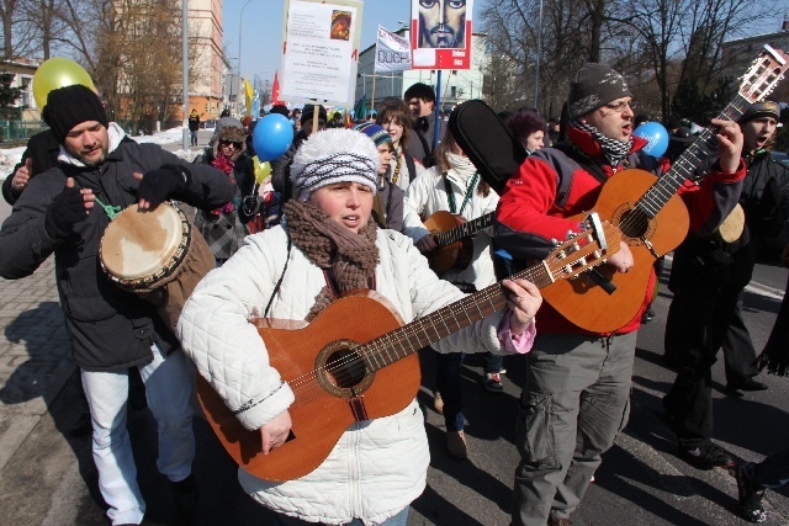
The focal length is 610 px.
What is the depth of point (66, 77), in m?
3.034
